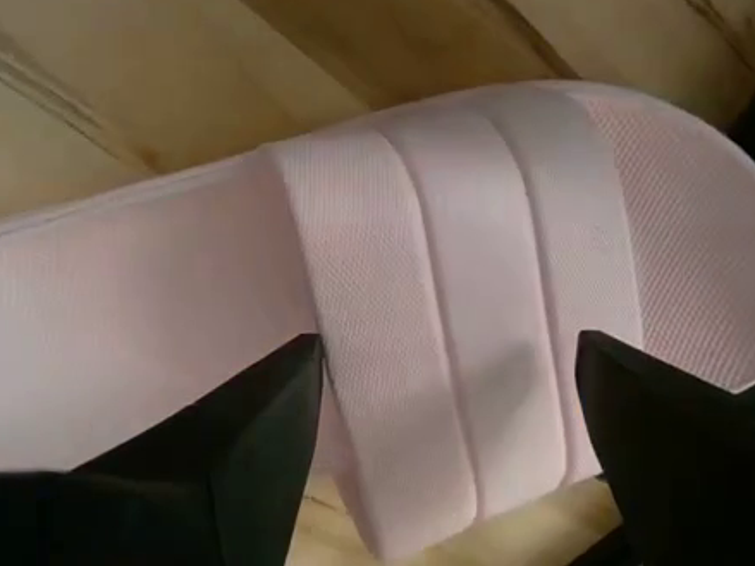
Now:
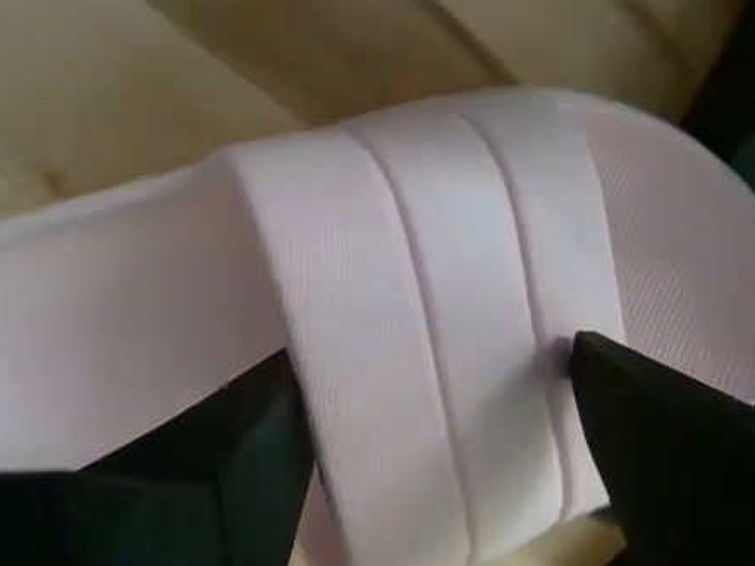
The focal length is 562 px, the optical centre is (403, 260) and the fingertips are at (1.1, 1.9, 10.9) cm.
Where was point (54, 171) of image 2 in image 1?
[148, 149]
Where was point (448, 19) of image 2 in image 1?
[505, 7]
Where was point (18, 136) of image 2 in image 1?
[120, 116]
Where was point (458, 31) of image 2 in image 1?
[515, 19]
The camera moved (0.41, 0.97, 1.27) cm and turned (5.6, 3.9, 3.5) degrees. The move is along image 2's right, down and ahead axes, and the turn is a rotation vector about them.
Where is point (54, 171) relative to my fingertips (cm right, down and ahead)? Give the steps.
Match in image 1: (148, 149)
Lens distortion: small
With the camera's turn undone = (148, 149) rotated by (-5.6, -3.9, -3.5) degrees = (99, 220)
Disparity in y = 220 - 171 = 49 px
Pixels from centre = 220 - 260 = -40 px
Depth = (focal length * move down - pixels from centre * move ahead) / disparity = (562 * 0.97 - (-40) * 1.27) / 49 = (545.14 - (-50.8)) / 49 = 595.94 / 49 = 12.2 cm
Right of the camera = (x - centre x) * depth / focal length = (54 - 403) * 12.2 / 562 = -7.6 cm
Down from the camera = (y - centre y) * depth / focal length = (171 - 260) * 12.2 / 562 = -1.9 cm
Offset = (right, down, depth) - fingertips = (-7.6, -1.9, 12.2) - (1.1, 1.9, 10.9) = (-8.7, -3.8, 1.3) cm
Is that point where the fingertips would close? no
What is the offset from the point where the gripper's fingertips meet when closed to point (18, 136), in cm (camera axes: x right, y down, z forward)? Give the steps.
Match in image 1: (120, 116)
Lens distortion: small
With the camera's turn undone = (120, 116) rotated by (-5.6, -3.9, -3.5) degrees = (69, 188)
Disparity in y = 188 - 136 = 52 px
Pixels from centre = 188 - 260 = -72 px
Depth = (focal length * move down - pixels from centre * move ahead) / disparity = (562 * 0.97 - (-72) * 1.27) / 52 = (545.14 - (-91.44)) / 52 = 636.58 / 52 = 12.2 cm
Right of the camera = (x - centre x) * depth / focal length = (18 - 403) * 12.2 / 562 = -8.4 cm
Down from the camera = (y - centre y) * depth / focal length = (136 - 260) * 12.2 / 562 = -2.7 cm
Offset = (right, down, depth) - fingertips = (-8.4, -2.7, 12.2) - (1.1, 1.9, 10.9) = (-9.5, -4.6, 1.3) cm
Is that point where the fingertips would close? no
